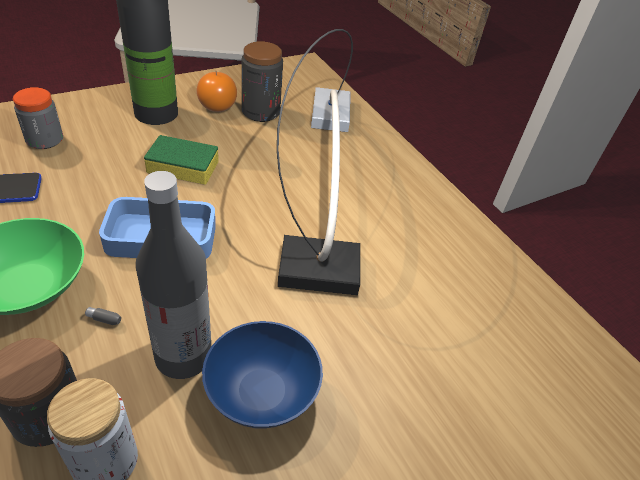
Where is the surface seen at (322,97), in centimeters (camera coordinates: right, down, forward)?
(0.5, -31.0, 119.2)

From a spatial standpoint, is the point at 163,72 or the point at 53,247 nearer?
the point at 53,247

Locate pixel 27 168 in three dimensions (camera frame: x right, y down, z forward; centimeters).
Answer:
(-51.9, -12.7, 97.2)

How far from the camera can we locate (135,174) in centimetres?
99.0

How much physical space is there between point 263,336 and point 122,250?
273mm

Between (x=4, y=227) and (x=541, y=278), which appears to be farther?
(x=541, y=278)

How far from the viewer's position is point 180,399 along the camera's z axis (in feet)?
2.27

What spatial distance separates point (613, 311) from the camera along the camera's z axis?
5.684ft

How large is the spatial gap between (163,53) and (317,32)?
2.08 meters

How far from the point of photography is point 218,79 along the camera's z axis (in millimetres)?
1109

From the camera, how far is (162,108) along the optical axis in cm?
108.4

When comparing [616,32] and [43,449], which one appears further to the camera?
[616,32]

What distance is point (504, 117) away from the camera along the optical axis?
2.51 m

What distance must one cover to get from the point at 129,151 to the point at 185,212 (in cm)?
22.0

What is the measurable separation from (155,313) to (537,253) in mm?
1576

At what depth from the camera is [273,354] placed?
73.9 cm

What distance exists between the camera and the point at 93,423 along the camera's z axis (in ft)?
1.73
